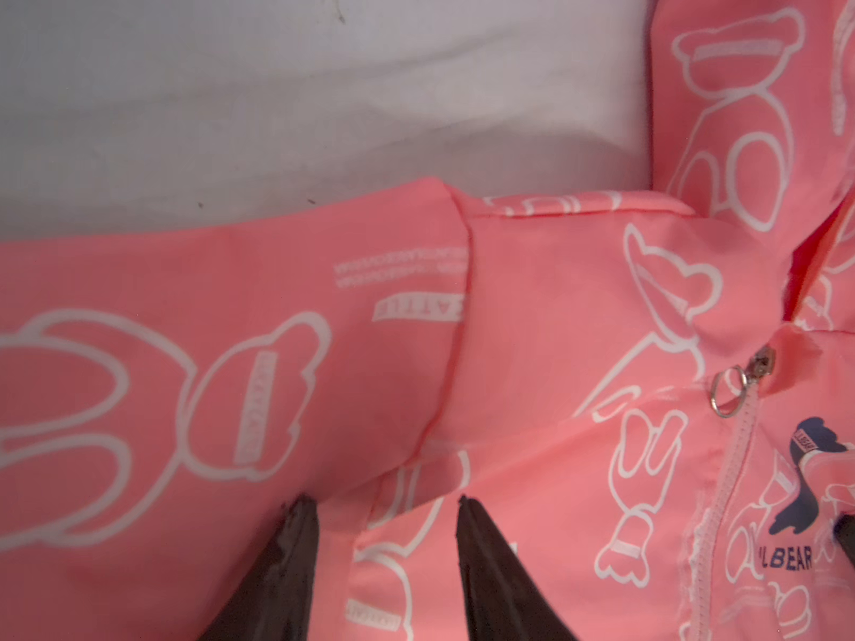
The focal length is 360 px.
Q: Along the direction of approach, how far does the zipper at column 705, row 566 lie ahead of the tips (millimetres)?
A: 34 millimetres.
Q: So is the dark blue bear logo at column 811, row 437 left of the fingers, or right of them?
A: Right.
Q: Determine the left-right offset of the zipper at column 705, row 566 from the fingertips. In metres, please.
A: Right by 0.140 metres.
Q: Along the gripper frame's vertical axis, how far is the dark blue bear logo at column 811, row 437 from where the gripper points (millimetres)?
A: Down by 47 millimetres.
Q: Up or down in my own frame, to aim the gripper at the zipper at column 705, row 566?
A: Down.
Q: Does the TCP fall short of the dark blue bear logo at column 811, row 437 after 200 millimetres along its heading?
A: Nope.
